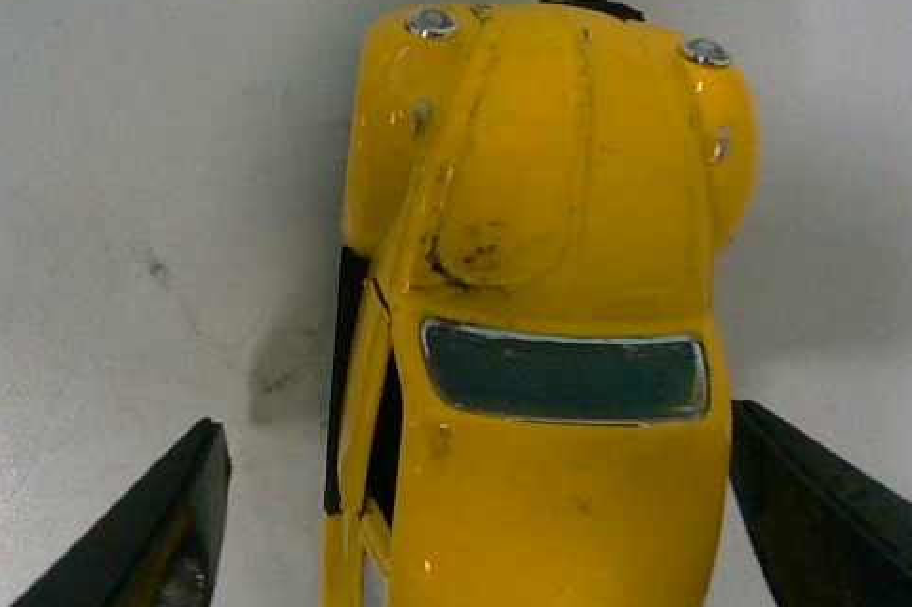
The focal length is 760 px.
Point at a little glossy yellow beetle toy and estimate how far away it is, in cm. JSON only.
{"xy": [551, 176], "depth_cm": 7.6}
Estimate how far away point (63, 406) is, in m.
0.104
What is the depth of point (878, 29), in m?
0.110
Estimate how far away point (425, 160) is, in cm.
7.8
